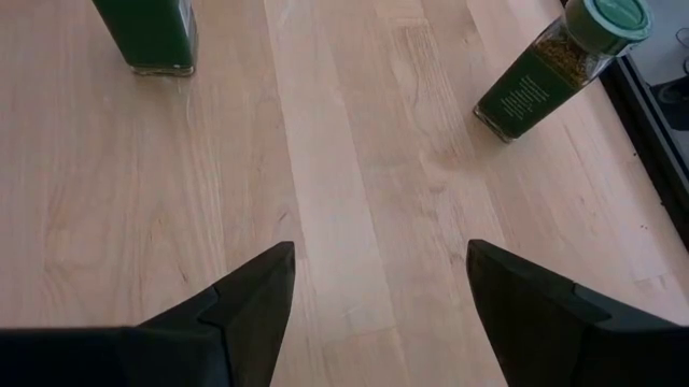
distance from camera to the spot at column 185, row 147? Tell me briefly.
It's roughly 22.4 cm from the lens.

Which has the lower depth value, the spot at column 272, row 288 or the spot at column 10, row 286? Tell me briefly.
The spot at column 272, row 288, it seems.

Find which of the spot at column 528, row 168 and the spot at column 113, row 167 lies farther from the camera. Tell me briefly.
Probably the spot at column 528, row 168.

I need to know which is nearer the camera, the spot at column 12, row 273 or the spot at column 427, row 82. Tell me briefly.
The closer one is the spot at column 12, row 273.

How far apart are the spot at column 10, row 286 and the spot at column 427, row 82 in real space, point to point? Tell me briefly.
Best guess: 29.7 cm.

